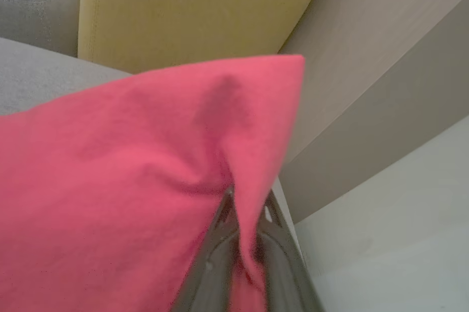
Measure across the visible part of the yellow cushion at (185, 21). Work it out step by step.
Real span: about 32.8 cm
Edge pixels: (79, 21), (297, 21)
Span in the image = 297 - 79 = 218 px
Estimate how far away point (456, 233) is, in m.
0.394
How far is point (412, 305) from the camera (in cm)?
43.5
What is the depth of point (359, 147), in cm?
41.1
